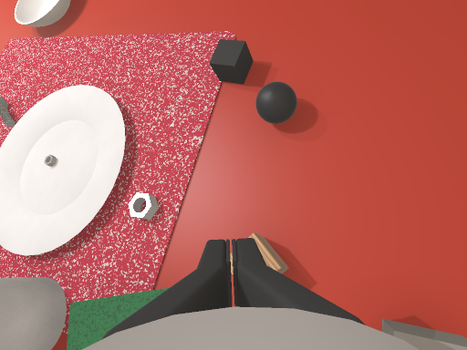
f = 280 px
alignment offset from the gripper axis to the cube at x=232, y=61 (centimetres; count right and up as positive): [0, 14]
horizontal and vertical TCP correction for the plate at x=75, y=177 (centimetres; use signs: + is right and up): [-19, 1]
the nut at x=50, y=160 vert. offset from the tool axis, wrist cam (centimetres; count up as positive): 3
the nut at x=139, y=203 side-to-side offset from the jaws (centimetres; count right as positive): -10
